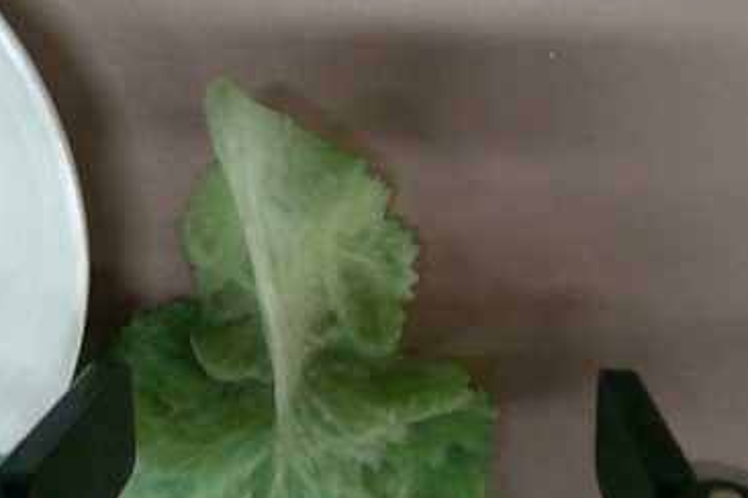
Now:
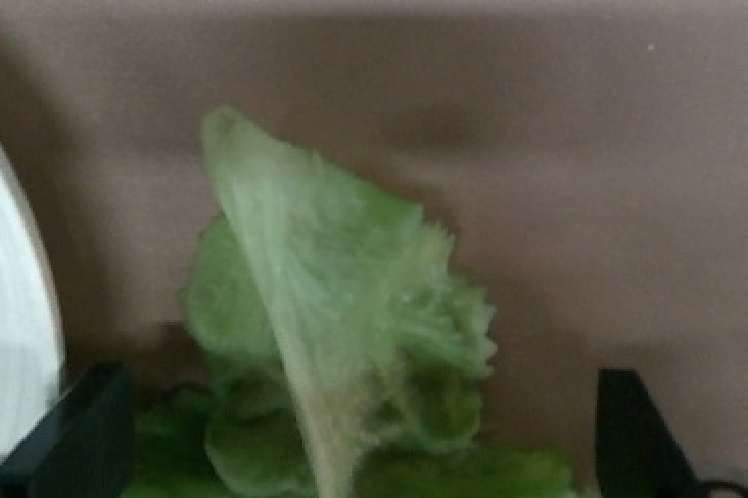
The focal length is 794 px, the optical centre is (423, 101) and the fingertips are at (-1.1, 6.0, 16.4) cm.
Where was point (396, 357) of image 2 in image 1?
[340, 278]
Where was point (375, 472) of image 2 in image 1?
[319, 367]
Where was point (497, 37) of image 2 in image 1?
[433, 40]
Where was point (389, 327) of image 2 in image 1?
[335, 253]
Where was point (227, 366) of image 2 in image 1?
[211, 279]
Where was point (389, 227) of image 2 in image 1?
[338, 175]
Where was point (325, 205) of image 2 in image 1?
[292, 155]
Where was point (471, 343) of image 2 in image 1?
[398, 273]
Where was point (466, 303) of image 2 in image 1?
[397, 241]
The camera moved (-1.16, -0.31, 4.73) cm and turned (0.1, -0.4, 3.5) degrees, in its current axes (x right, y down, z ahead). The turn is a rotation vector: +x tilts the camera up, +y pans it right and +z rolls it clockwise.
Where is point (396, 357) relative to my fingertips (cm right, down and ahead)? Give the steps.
Match in image 1: (340, 278)
Lens distortion: small
Without the rotation = (340, 278) rotated by (-0.1, 0.4, -3.5) degrees = (357, 284)
Parallax in y = 284 - 357 = -73 px
Pixels from centre = 284 - 101 = 183 px
Depth = (focal length * move down - pixels from centre * move ahead) / parallax = (794 * (-0.31) - 183 * 4.73) / (-73) = (-246.14 - 865.59) / (-73) = -1111.73 / (-73) = 15.2 cm
Right of the camera = (x - centre x) * depth / focal length = (396 - 423) * 15.2 / 794 = -0.5 cm
Down from the camera = (y - centre y) * depth / focal length = (357 - 101) * 15.2 / 794 = 4.9 cm
Offset = (right, down, depth) - fingertips = (-0.5, 4.9, 15.2) - (-1.1, 6.0, 16.4) = (0.6, -1.1, -1.2) cm
Between the fingers? maybe
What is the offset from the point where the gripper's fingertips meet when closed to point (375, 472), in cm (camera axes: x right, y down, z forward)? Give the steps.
Match in image 1: (319, 367)
Lens distortion: small
Without the rotation = (319, 367) rotated by (-0.1, 0.4, -3.5) degrees = (341, 374)
Parallax in y = 374 - 472 = -98 px
Pixels from centre = 374 - 101 = 273 px
Depth = (focal length * move down - pixels from centre * move ahead) / parallax = (794 * (-0.31) - 273 * 4.73) / (-98) = (-246.14 - 1291.29) / (-98) = -1537.43 / (-98) = 15.7 cm
Right of the camera = (x - centre x) * depth / focal length = (375 - 423) * 15.7 / 794 = -0.9 cm
Down from the camera = (y - centre y) * depth / focal length = (472 - 101) * 15.7 / 794 = 7.3 cm
Offset = (right, down, depth) - fingertips = (-0.9, 7.3, 15.7) - (-1.1, 6.0, 16.4) = (0.2, 1.3, -0.7) cm
Between the fingers? maybe
